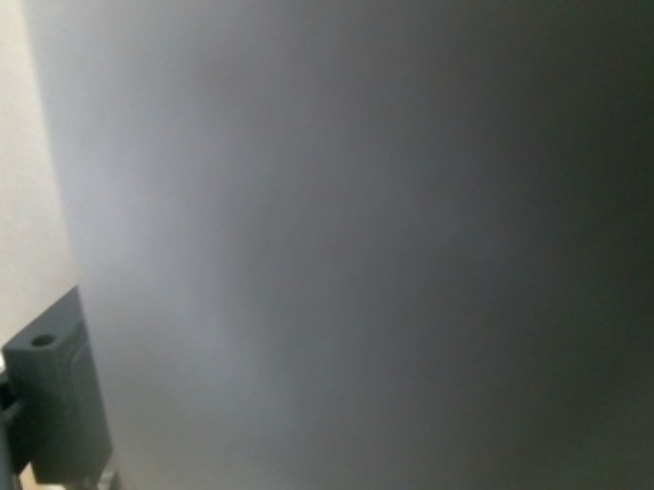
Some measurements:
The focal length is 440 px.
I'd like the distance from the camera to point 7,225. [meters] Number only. 0.096
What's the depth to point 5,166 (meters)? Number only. 0.091
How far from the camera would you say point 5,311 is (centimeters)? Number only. 10.2
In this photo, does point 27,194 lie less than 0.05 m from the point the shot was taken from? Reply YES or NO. NO.
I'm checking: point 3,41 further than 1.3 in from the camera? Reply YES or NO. YES.
